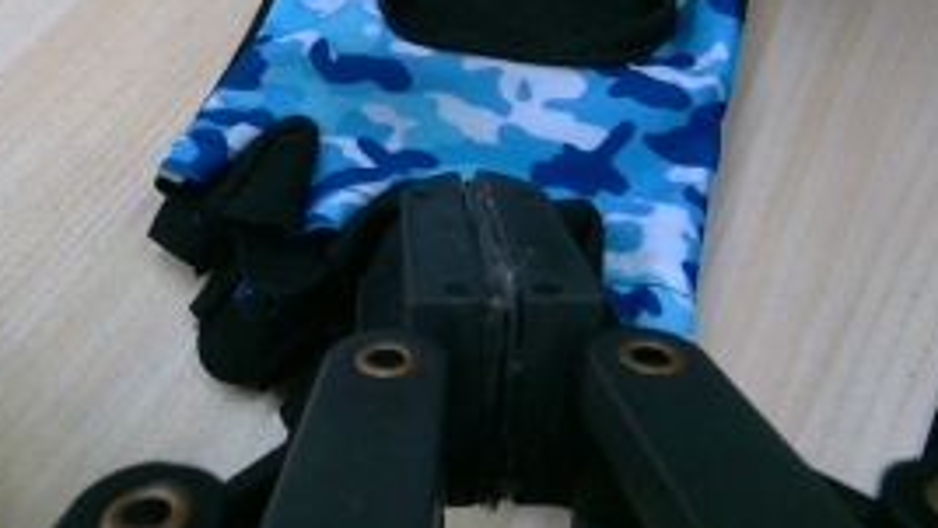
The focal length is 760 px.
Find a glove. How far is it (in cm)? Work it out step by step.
Position in the image: (495, 33)
Endpoints: (239, 52), (719, 132)
Span in pixels = √((719 - 239)² + (132 - 52)²) = 487 px
Physical span ≈ 8.8 cm
Depth = focal length × physical span / span in pixels = 760 × 8.8 / 487 = 13.7 cm
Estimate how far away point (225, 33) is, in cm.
17.0
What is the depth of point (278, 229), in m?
0.111
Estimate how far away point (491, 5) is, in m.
0.144
